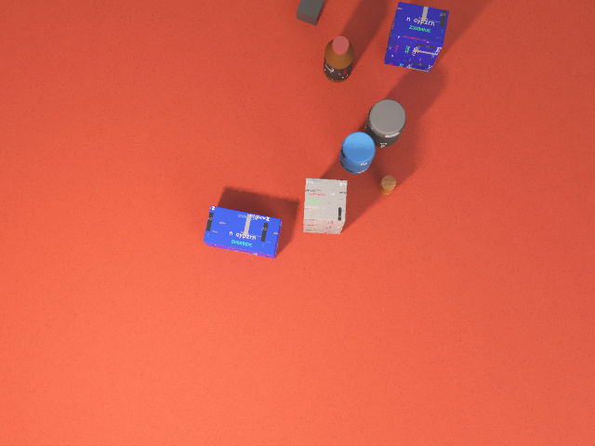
The distance from the camera to the jar near x=385, y=122 is 5.2 feet.
The picture puts the box near x=416, y=36 at a depth of 5.1 feet.
The camera sees pixel x=261, y=254 at a depth of 5.3 feet.
Straight-line distance, pixel x=361, y=166 to the box near x=416, y=36: 0.8 feet.
A straight line from pixel x=201, y=385 to the jar near x=385, y=122 would be 2.0 feet long.
Relative to the camera, pixel x=361, y=166 sits at a depth of 5.3 feet.
The distance separating pixel x=336, y=381 and pixel x=442, y=88 is roughly 2.0 feet.
Pixel x=201, y=385 has a depth from the camera of 5.4 feet.
